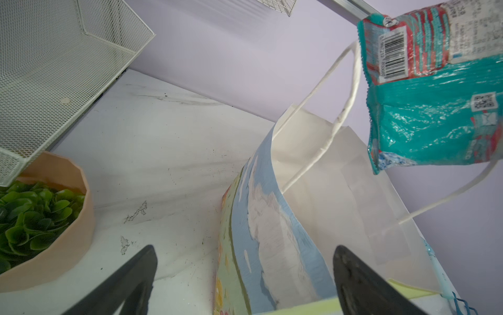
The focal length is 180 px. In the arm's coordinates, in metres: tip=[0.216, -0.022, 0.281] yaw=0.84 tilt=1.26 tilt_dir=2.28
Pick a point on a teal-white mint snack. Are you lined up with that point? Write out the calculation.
Teal-white mint snack: pixel (424, 109)
Spot straight below the gripper: (180, 307)
Error right in the image ≈ 0.106 m
Error up in the image ≈ 0.081 m
Image right, in the arm's axes = (cos(yaw), sin(yaw)) = (cos(0.84), sin(0.84)) = (0.667, 0.745)
Image up, in the arm's axes = (-sin(yaw), cos(yaw)) = (-0.745, 0.667)
Move = error right × image right + error up × image up = 0.106 × (0.667, 0.745) + 0.081 × (-0.745, 0.667) = (0.010, 0.133) m
Goal = tip + move = (0.216, -0.022) + (0.010, 0.133) = (0.226, 0.111) m
Length of the move = √(0.010² + 0.133²) = 0.133 m
Lined up (within 0.02 m)? 0.133 ≥ 0.02, so no
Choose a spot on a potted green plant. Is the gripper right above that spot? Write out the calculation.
Potted green plant: pixel (54, 232)
Spot straight below the gripper: (180, 307)
Error right in the image ≈ -0.158 m
Error up in the image ≈ 0.045 m
Image right, in the arm's axes = (cos(yaw), sin(yaw)) = (cos(0.84), sin(0.84)) = (0.667, 0.745)
Image up, in the arm's axes = (-sin(yaw), cos(yaw)) = (-0.745, 0.667)
Move = error right × image right + error up × image up = -0.158 × (0.667, 0.745) + 0.045 × (-0.745, 0.667) = (-0.139, -0.088) m
Goal = tip + move = (0.216, -0.022) + (-0.139, -0.088) = (0.077, -0.110) m
Length of the move = √((-0.139)² + (-0.088)²) = 0.165 m
Lined up (within 0.02 m)? 0.165 ≥ 0.02, so no
